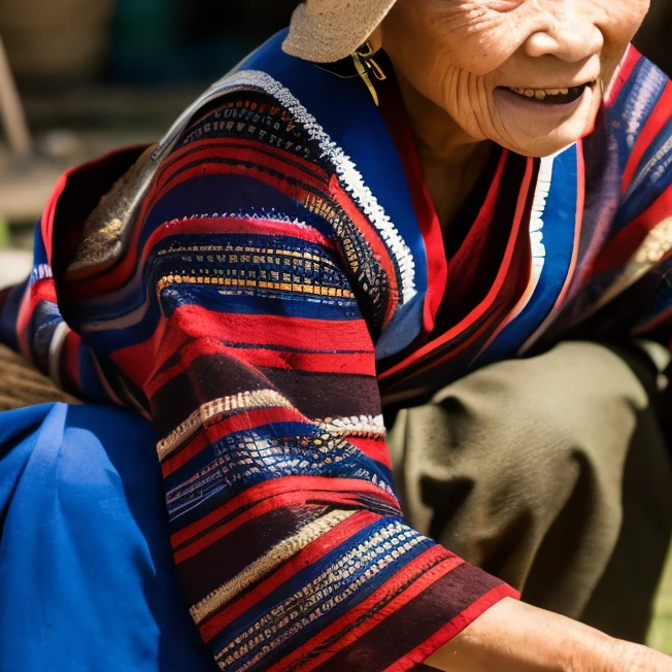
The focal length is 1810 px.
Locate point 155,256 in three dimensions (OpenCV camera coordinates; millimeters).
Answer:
(-220, -97, 2210)

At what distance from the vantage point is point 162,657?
222 cm

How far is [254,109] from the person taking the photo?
2.24m

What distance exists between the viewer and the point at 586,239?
2435 mm

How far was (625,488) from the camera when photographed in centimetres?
246

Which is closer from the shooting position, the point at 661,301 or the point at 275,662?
the point at 275,662

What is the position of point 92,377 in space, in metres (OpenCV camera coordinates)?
(-0.33, 0.06, 2.47)

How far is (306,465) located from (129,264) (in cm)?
43

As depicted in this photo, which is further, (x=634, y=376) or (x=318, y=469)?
(x=634, y=376)

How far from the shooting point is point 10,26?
6506mm

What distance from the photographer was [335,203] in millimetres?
2197

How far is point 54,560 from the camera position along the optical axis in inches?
87.7

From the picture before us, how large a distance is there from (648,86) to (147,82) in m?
4.57

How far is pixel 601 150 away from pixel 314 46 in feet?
1.54

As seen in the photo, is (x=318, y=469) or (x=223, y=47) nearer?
(x=318, y=469)

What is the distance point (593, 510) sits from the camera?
7.91ft

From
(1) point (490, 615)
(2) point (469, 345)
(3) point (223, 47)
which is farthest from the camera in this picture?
(3) point (223, 47)

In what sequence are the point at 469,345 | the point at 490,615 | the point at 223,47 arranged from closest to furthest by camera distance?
the point at 490,615
the point at 469,345
the point at 223,47

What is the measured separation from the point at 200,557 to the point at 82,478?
206 mm

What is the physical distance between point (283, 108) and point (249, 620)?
0.62m

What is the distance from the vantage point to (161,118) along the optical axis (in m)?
6.18

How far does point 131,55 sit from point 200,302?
16.7 feet

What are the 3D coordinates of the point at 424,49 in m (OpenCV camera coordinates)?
(0.11, -0.34, 2.18)
